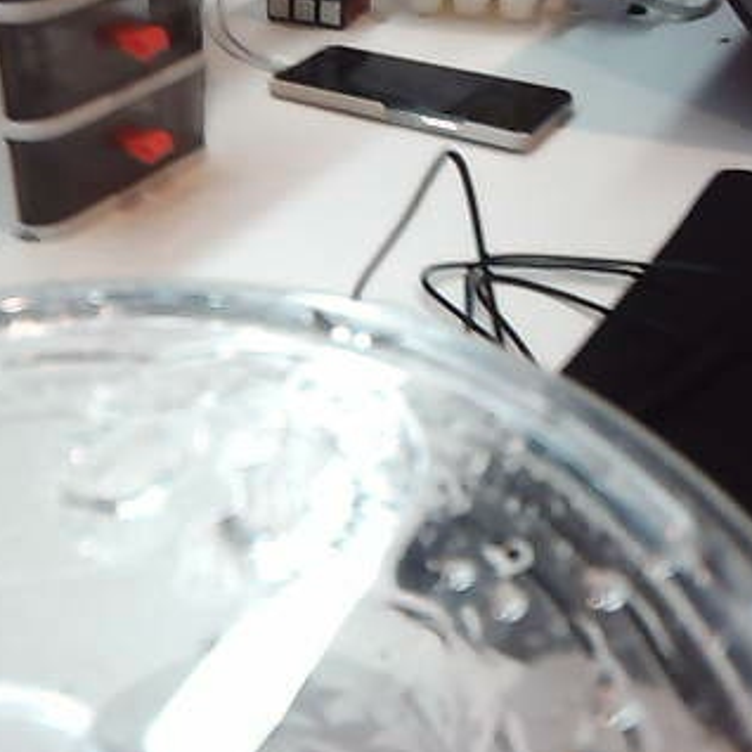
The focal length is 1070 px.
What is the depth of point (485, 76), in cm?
63.3
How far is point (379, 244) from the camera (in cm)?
48.6
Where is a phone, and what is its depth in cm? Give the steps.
Pixel: (403, 91)
Opposite edges: (285, 69), (559, 124)
Apparent size = √((559 − 285)² + (124 − 69)²) = 279 px
Actual size ≈ 16.3 cm
Depth = focal length × actual size ÷ apparent size = 1070 × 16.3 ÷ 279 = 62.5 cm
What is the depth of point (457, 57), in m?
0.68
